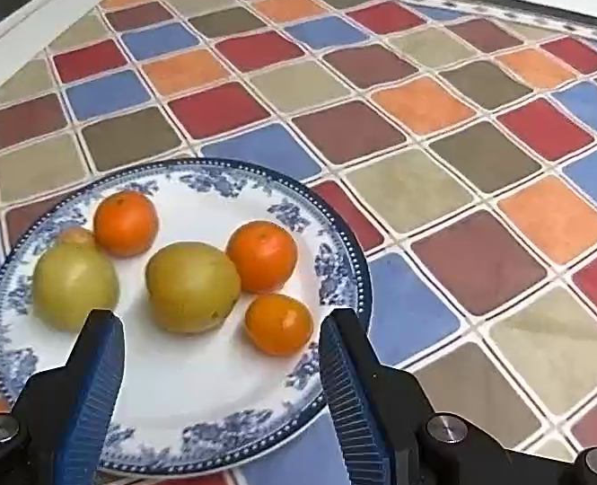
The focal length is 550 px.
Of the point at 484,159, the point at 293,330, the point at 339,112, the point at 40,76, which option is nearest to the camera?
the point at 293,330

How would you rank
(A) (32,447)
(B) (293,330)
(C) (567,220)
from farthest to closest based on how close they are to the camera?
(C) (567,220) > (B) (293,330) > (A) (32,447)

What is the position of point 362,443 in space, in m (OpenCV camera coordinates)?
(0.012, 0.035, 0.092)

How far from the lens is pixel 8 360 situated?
26.4 cm

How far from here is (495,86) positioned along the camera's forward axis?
466 mm

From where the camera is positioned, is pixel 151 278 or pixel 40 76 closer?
pixel 151 278

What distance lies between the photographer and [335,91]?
45.7 centimetres

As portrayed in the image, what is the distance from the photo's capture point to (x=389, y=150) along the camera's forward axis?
40.3 cm

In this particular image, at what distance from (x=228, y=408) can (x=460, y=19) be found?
488 mm

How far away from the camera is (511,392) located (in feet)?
0.895

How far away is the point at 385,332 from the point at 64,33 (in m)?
0.480

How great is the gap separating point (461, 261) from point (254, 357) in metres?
0.140

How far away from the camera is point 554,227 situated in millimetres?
351

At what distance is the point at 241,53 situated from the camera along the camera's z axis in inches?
19.77

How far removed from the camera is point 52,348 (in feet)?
0.914

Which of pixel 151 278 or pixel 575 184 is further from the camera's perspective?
pixel 575 184

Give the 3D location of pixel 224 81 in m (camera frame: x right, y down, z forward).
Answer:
(-0.063, -0.141, 0.469)

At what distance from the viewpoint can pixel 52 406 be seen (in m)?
0.084

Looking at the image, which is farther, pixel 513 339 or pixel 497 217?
pixel 497 217

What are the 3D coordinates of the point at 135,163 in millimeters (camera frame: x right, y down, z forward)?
(-120, -58, 394)

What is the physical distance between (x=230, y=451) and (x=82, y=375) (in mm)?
161

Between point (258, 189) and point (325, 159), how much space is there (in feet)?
0.208

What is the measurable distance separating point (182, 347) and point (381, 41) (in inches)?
14.66
